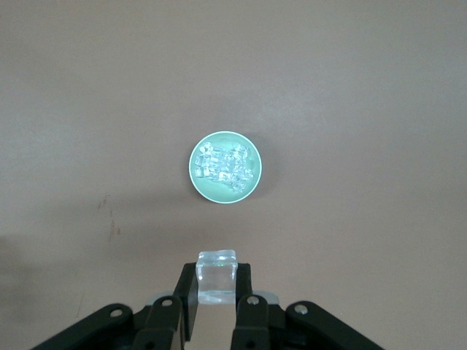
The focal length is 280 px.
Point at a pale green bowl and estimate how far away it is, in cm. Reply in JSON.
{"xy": [217, 192], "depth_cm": 55.1}
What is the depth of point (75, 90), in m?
0.555
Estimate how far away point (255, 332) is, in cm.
9.1
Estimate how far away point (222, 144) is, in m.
0.558
